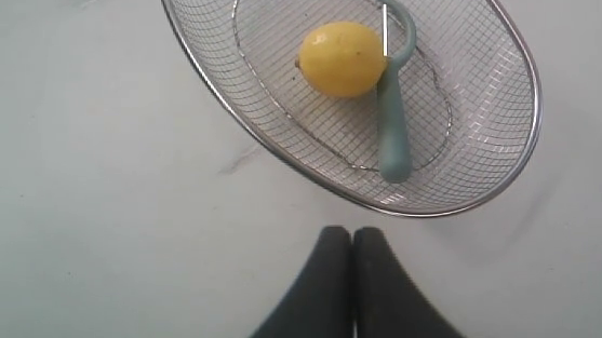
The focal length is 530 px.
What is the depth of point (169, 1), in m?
0.367
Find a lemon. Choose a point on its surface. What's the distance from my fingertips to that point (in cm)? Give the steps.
Where the fingertips would meet: at (351, 277), depth ≈ 12.0 cm
Lemon: at (342, 61), depth ≈ 37.0 cm
Ahead = object depth - fingertip depth = 37.0 - 12.0 = 25.0 cm
Right of the fingertips ≈ -0.4 cm
Down from the fingertips ≈ -8.0 cm
Total distance = sqrt(ahead^2 + right^2 + down^2) = sqrt(25.0^2 + (-0.4)^2 + (-8.0)^2) = 26.3 cm
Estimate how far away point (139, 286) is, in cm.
35.3
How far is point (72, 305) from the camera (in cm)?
34.3
